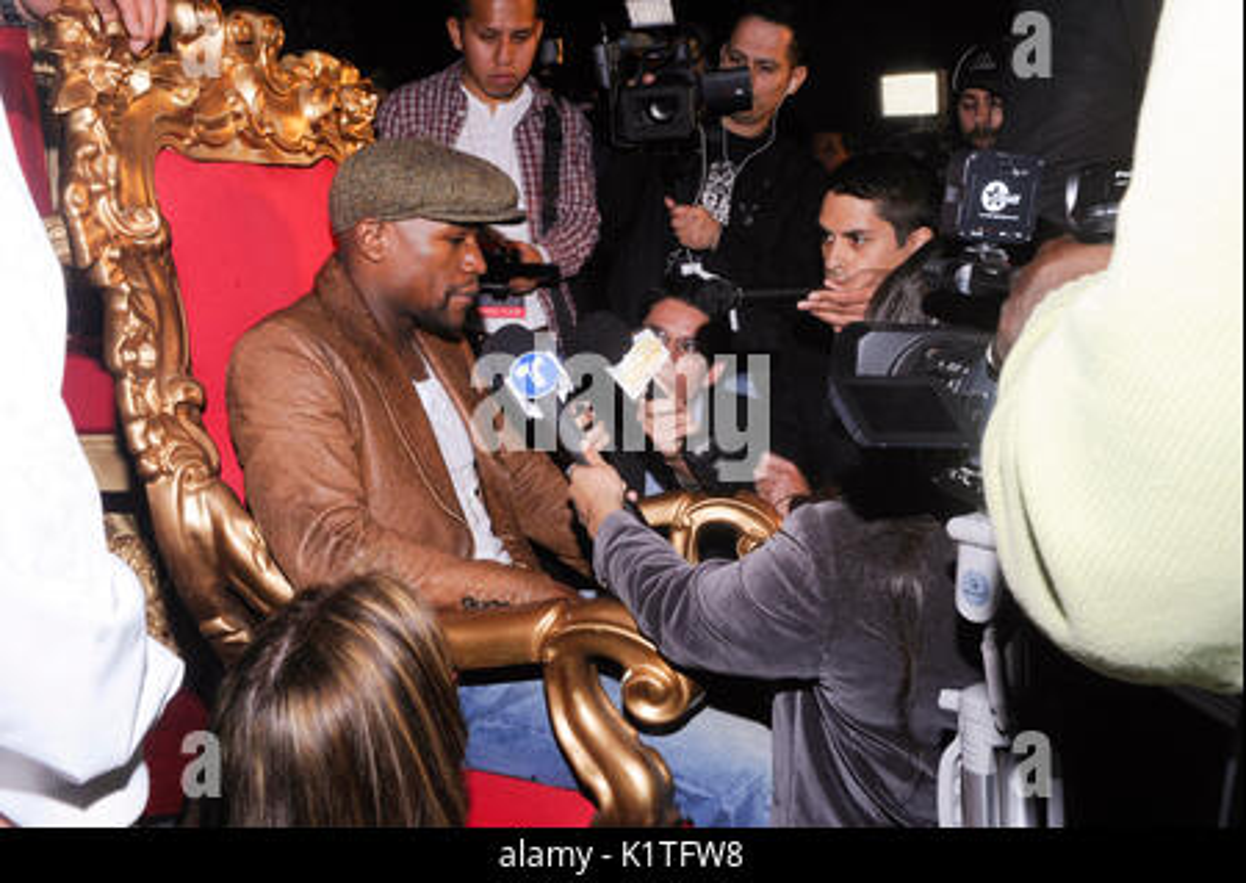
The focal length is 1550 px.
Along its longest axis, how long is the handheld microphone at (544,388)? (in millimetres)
278 millimetres
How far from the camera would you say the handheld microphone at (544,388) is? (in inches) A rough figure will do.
71 inches
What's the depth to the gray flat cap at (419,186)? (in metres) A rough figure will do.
1.89 metres
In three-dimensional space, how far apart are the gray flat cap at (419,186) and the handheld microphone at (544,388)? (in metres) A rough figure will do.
0.31 metres
